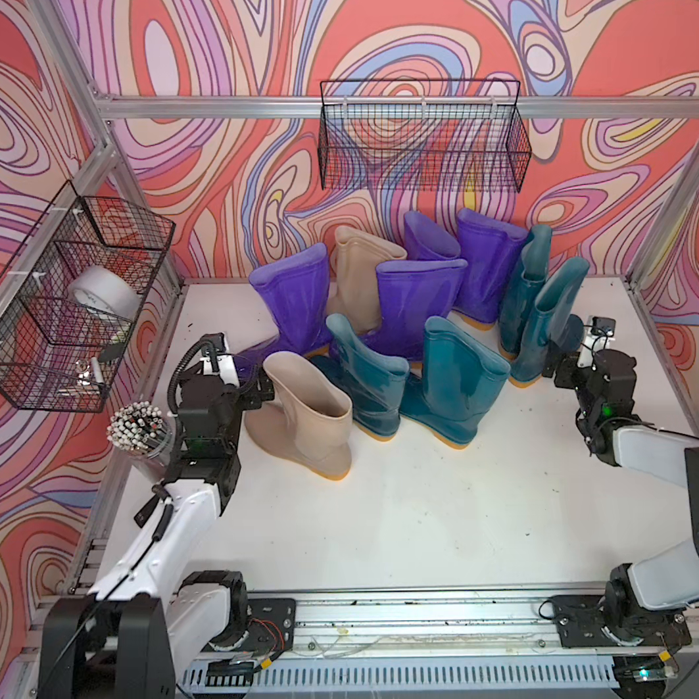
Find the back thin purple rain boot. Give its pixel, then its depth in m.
(425, 238), 0.982 m
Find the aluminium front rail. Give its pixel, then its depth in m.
(458, 627), 0.764 m
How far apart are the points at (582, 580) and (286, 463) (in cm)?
55.2
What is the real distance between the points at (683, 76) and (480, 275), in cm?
51.5
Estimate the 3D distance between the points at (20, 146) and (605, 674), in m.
1.193
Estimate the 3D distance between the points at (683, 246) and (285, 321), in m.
0.893
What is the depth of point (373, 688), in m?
0.701
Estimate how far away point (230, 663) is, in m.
0.716
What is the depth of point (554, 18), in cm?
82.9
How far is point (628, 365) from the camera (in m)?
0.723
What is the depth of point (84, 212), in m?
0.846
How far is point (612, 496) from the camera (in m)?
0.889
